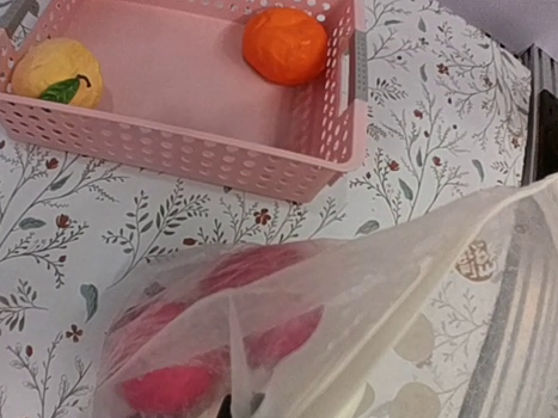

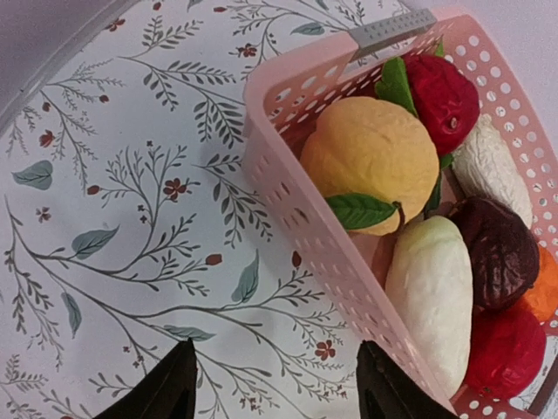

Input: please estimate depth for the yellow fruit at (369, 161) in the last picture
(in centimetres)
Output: approx. 12.5cm
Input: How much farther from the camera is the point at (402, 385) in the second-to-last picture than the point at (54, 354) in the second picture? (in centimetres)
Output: 17.2cm
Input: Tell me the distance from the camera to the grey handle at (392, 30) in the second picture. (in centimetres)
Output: approx. 12.7cm
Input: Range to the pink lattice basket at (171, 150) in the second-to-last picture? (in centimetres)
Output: approx. 27.1cm
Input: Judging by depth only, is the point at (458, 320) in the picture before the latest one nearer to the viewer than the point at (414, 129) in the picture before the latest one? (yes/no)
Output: yes
